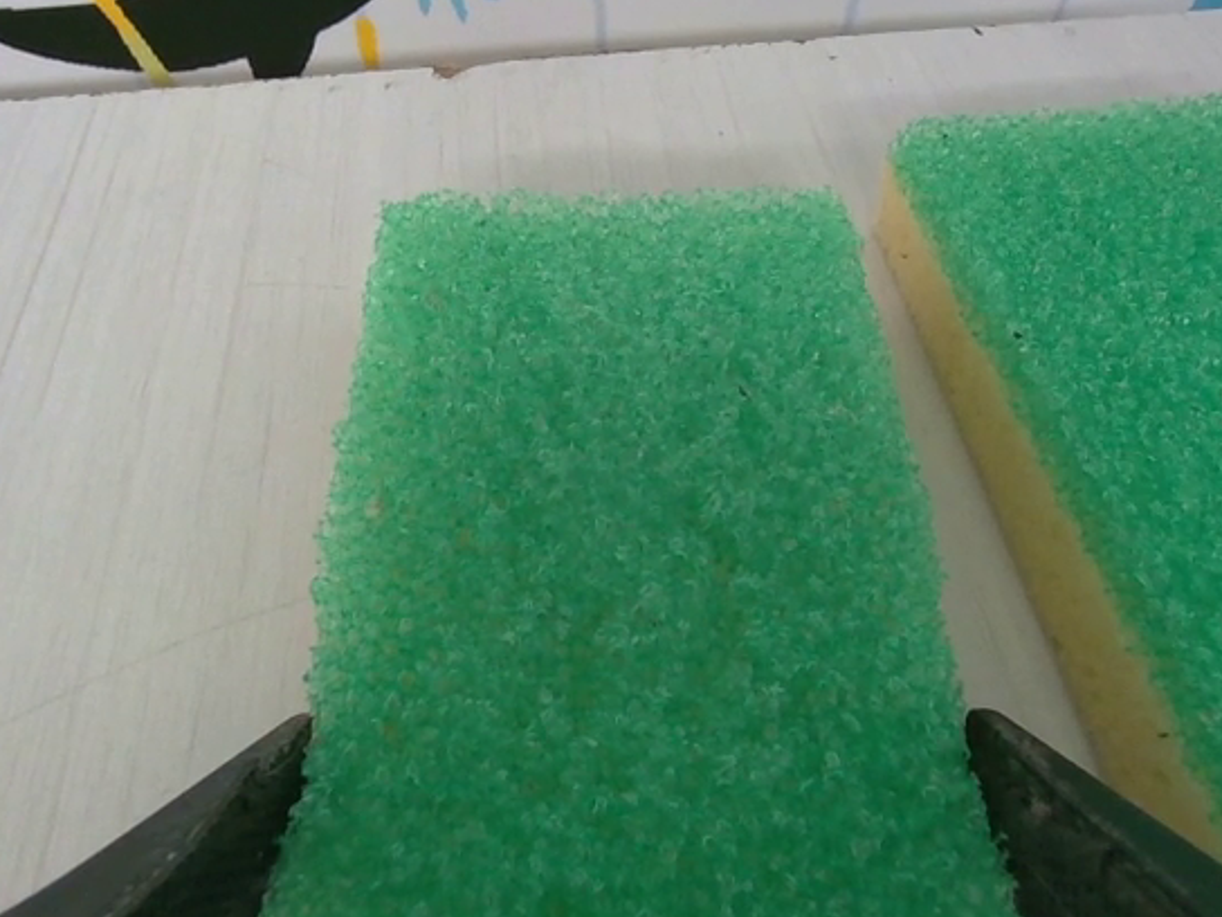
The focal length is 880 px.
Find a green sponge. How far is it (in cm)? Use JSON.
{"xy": [634, 686], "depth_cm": 8.5}
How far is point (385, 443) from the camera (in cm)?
10.0
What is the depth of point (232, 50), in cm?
25.4
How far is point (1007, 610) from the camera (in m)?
0.109
